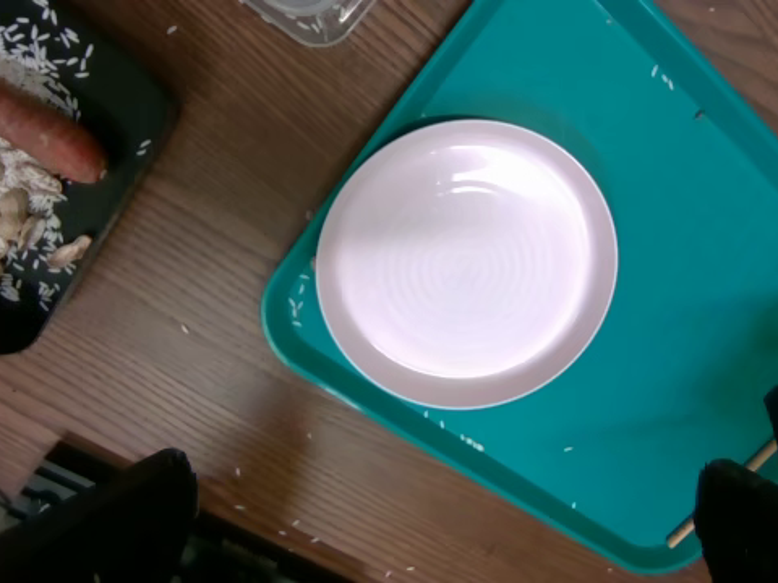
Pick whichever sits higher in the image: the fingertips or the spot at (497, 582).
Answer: The fingertips are higher in the image.
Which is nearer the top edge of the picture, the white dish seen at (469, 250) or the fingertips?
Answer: The white dish seen at (469, 250) is closer to the top edge than the fingertips.
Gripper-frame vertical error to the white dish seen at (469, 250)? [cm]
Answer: The TCP, moving up or down in the gripper's own frame to center on the white dish seen at (469, 250), needs to go 5.1 centimeters down.
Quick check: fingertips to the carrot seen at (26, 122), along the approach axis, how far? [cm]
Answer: In the gripper's forward direction, the gap from the tips to the carrot seen at (26, 122) measures 19.8 centimeters.
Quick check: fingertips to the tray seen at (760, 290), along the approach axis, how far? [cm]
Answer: In the gripper's forward direction, the gap from the tips to the tray seen at (760, 290) measures 26.7 centimeters.
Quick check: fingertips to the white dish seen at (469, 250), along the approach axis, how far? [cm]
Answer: In the gripper's forward direction, the gap from the tips to the white dish seen at (469, 250) measures 24.3 centimeters.
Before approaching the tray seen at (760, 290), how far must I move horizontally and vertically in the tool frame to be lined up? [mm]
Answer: The alignment correction needed for the tray seen at (760, 290) in the end effector's frame is 224 millimeters right and 91 millimeters down.
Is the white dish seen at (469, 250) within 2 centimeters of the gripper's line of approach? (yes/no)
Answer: no
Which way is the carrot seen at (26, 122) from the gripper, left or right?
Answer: To reach the carrot seen at (26, 122), the hand has to go left.
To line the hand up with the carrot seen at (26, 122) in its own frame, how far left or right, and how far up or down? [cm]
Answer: The in-plane displacement from the gripper axis to the carrot seen at (26, 122) amounts to 20.9 centimeters left and 3.5 centimeters up.
